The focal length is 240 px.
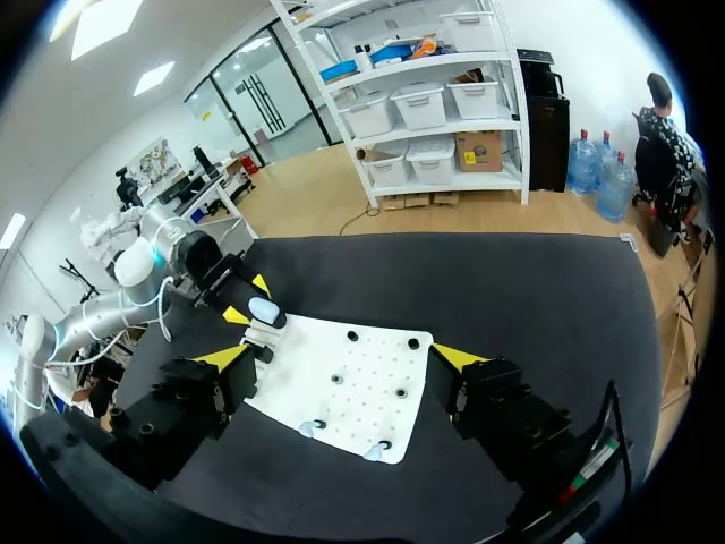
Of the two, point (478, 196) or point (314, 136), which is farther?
point (314, 136)

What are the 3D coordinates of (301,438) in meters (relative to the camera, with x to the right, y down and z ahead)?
(-0.057, 0.211, 0.232)

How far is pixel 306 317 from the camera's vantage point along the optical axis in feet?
1.157

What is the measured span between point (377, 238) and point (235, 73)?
4.420 meters

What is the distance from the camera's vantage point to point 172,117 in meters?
3.141

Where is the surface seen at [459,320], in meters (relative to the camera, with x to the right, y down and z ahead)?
(0.135, 0.068, 0.266)

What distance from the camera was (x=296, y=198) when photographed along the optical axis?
2586 millimetres

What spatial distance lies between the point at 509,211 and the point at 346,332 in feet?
4.922

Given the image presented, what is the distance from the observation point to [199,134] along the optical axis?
3843 mm

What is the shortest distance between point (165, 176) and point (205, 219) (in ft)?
4.458

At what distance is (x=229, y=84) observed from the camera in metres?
2.937

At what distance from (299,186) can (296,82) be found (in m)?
1.776

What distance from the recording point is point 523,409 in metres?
0.044

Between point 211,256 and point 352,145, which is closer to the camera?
point 211,256

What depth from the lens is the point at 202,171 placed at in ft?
10.530

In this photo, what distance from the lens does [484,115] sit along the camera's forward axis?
1.013 m

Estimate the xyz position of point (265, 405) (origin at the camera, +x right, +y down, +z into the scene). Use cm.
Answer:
(-11.3, 19.1, 27.2)

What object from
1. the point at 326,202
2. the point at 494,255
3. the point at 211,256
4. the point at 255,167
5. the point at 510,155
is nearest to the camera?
the point at 494,255

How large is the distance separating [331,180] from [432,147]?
138.0 centimetres

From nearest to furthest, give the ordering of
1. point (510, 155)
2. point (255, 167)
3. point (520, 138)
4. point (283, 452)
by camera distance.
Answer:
1. point (283, 452)
2. point (520, 138)
3. point (510, 155)
4. point (255, 167)

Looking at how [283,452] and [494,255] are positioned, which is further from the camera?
[494,255]

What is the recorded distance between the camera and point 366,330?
0.301m

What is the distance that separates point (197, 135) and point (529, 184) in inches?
220.73
